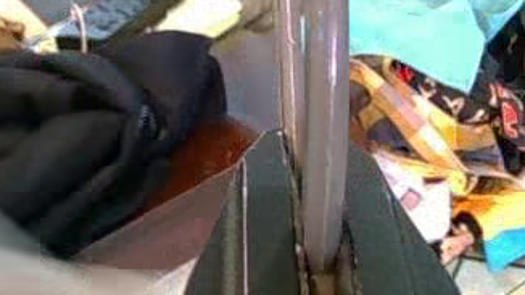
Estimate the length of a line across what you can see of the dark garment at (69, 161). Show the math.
Real size: about 17.4 cm
Opposite edges: (68, 53), (70, 254)
Apparent size = sqrt((70 - 68)^2 + (254 - 53)^2) = 201 px
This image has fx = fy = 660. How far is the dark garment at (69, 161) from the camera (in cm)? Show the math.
Distance = focal length * real size / apparent size = 660 * 17.4 / 201 = 57.1 cm
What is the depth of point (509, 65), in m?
0.84
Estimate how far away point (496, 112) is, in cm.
75.7
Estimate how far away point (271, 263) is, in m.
0.07
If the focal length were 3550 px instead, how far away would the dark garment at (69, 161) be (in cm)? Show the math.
Distance = focal length * real size / apparent size = 3550 * 17.4 / 201 = 307.3 cm
